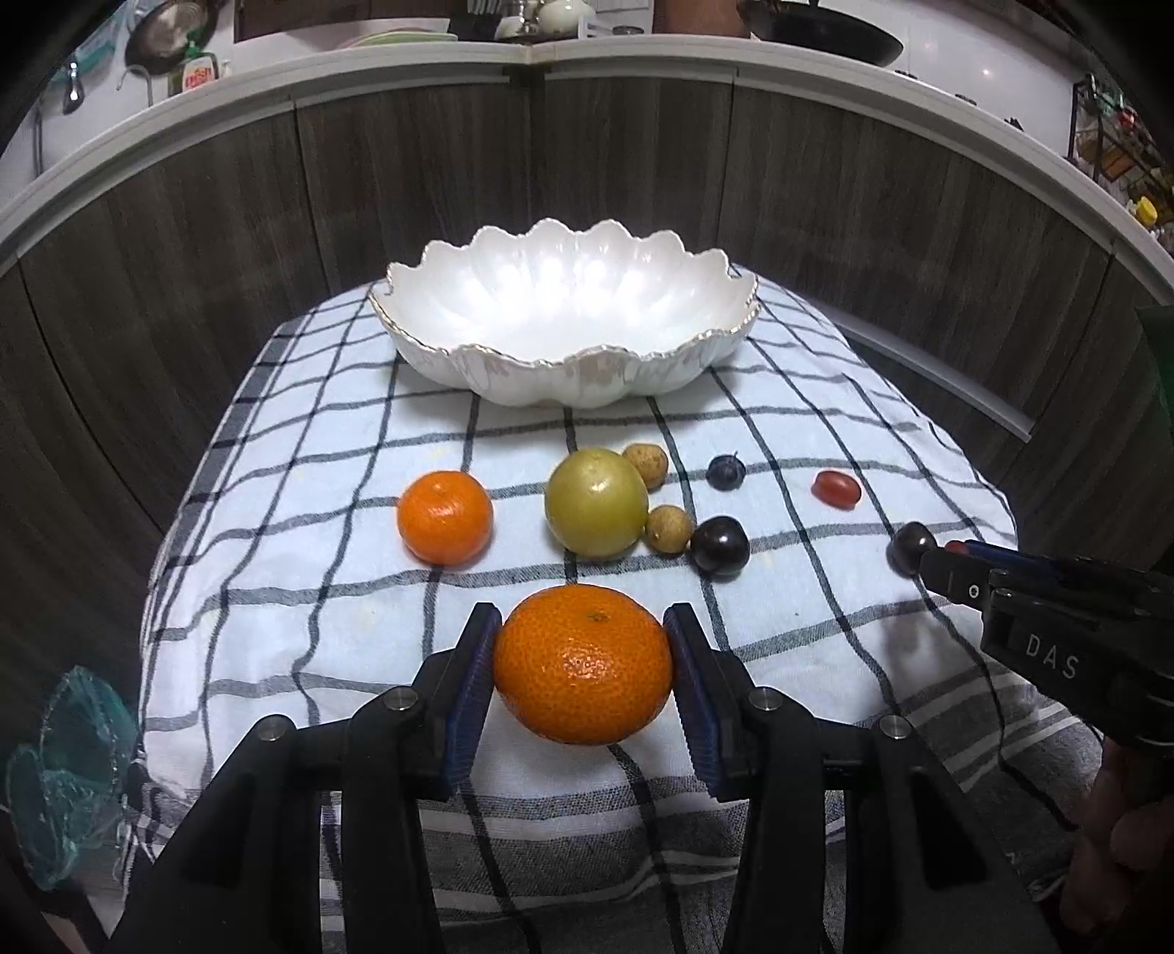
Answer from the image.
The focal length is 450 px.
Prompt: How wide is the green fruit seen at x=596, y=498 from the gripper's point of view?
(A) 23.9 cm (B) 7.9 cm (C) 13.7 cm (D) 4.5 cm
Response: (D) 4.5 cm

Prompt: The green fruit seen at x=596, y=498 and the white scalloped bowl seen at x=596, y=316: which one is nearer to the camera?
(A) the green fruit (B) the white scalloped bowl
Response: (A) the green fruit

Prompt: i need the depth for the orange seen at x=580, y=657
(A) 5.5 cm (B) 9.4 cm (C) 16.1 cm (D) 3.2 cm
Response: (B) 9.4 cm

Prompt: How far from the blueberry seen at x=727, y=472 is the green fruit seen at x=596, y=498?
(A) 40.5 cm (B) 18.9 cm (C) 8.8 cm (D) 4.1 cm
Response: (C) 8.8 cm

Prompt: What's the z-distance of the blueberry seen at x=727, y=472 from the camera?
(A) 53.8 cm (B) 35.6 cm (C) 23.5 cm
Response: (C) 23.5 cm

